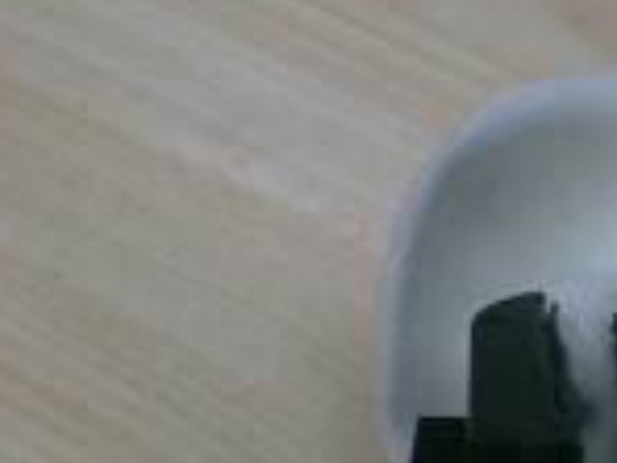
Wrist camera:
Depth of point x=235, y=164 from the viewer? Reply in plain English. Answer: Point x=235, y=164 sits 0.142 m from the camera.
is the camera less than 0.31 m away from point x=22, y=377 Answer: yes
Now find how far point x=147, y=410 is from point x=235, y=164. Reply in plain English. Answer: distance from point x=235, y=164 to point x=147, y=410 is roughly 0.039 m
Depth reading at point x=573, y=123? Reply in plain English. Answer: Point x=573, y=123 is at a depth of 0.110 m.
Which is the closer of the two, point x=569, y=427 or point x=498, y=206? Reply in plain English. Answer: Of point x=569, y=427 and point x=498, y=206, the lower depth value goes to point x=569, y=427.
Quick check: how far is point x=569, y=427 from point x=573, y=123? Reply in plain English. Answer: The 3D distance between point x=569, y=427 and point x=573, y=123 comes to 0.049 m.
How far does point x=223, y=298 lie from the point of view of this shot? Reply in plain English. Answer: Looking through the camera, point x=223, y=298 is about 0.130 m away.
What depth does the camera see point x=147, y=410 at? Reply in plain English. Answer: Seen from the camera, point x=147, y=410 lies at a depth of 0.123 m.
